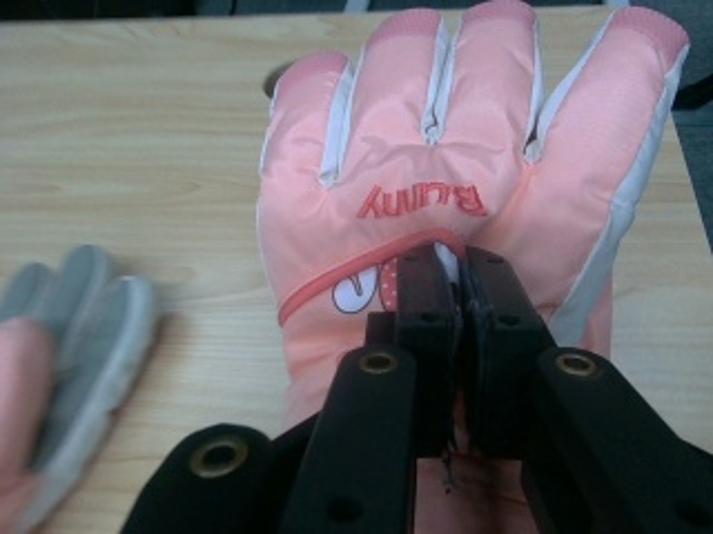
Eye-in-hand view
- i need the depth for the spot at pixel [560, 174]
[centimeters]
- ~10.6 cm
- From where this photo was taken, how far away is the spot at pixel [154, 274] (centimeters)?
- ~28.2 cm
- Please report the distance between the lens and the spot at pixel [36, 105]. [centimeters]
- ~38.8 cm
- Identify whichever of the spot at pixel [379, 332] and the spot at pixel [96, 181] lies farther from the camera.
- the spot at pixel [96, 181]
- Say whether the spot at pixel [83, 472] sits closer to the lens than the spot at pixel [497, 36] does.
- no
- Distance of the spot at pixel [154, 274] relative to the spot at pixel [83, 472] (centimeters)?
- ~10.4 cm
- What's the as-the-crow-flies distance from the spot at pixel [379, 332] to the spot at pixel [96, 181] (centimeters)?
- ~30.7 cm
